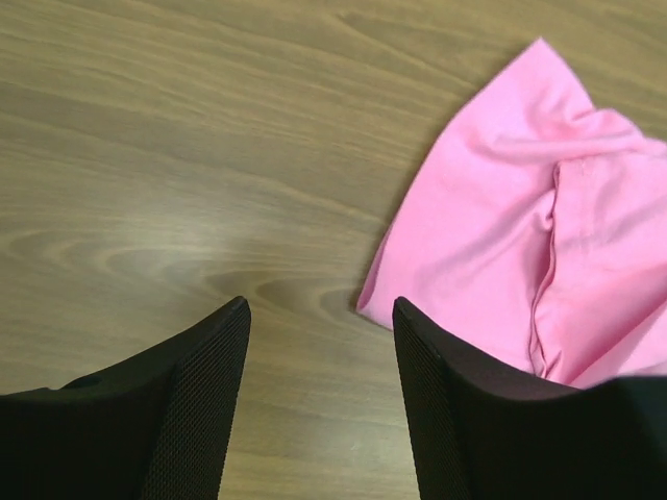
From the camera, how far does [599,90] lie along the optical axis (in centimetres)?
28.1

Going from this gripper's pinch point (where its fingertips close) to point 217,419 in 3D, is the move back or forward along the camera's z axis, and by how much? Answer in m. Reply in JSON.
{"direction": "back", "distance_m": 0.041}

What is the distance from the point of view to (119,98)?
0.690ft

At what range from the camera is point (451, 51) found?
0.837 feet

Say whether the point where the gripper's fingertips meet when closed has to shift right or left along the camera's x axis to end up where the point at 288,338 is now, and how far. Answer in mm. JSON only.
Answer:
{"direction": "left", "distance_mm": 20}

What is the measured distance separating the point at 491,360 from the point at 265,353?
0.515 feet

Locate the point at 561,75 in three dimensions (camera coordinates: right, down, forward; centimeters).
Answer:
(14.4, -11.5, 25.8)

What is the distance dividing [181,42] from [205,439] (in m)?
0.206

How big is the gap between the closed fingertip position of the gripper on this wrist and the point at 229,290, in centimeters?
8.8

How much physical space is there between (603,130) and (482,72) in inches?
3.37

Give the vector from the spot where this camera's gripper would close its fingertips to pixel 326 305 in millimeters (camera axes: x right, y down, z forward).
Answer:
(1, 10, 83)

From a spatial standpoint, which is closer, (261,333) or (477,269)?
(261,333)

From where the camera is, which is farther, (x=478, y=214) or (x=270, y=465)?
(x=478, y=214)

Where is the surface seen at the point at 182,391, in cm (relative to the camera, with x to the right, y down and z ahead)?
(-3.2, 2.8, 8.5)

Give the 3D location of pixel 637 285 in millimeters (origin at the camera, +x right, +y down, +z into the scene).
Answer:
(180, 19, 241)

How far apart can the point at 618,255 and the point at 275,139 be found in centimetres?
21.1

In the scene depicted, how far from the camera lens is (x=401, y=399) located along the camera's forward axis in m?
0.241

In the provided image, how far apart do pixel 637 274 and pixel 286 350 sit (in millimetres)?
211

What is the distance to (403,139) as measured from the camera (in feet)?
0.807

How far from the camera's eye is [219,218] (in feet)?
0.722

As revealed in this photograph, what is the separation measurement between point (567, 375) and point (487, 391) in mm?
228

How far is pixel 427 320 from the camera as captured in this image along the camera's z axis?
11.8cm

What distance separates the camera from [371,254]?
0.239m

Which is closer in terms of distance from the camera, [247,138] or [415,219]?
[247,138]

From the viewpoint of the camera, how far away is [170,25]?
21.7cm
